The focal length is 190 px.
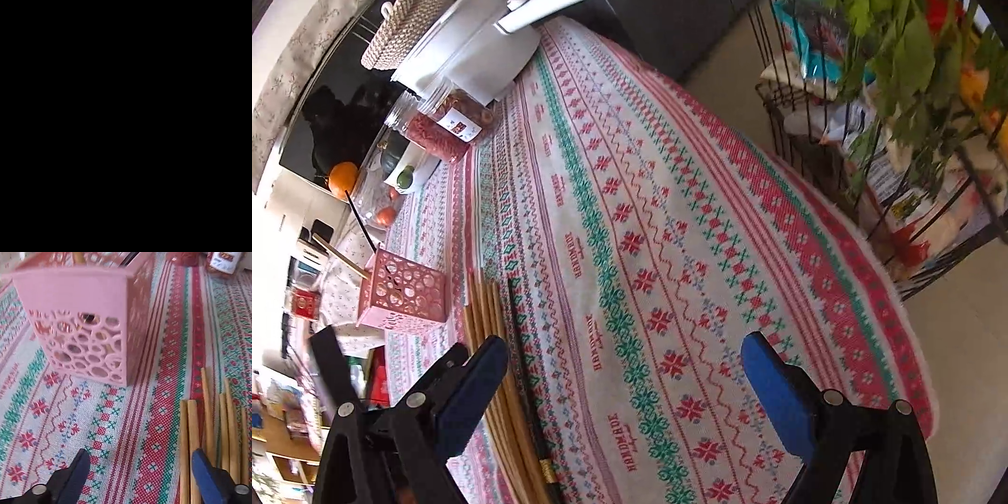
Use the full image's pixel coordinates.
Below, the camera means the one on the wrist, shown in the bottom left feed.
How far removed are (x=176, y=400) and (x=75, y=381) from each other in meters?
0.085

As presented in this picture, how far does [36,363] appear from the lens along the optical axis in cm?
16.9

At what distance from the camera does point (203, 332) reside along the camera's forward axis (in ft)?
0.622

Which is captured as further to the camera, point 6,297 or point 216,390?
point 6,297

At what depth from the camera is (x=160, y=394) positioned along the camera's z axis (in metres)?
0.150

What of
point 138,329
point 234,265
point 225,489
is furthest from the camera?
point 234,265

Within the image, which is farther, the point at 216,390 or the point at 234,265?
the point at 234,265

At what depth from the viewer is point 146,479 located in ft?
0.376

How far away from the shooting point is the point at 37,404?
146 millimetres

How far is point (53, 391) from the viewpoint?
0.500 feet

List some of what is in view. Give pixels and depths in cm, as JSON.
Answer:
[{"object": "pink perforated holder", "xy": [83, 317], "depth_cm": 10.0}, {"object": "patterned tablecloth", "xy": [18, 419], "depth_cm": 13.9}]

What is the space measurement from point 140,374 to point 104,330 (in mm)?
65

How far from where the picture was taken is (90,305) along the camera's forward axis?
0.293 ft

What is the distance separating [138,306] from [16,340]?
151mm

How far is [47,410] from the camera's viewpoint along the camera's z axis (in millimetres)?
143

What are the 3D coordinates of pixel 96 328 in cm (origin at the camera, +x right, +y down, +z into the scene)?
(-1.7, -2.8, 10.3)

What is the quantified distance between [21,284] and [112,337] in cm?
6.2

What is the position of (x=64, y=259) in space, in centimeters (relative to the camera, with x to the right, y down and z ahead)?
(-4.4, -8.5, 11.1)
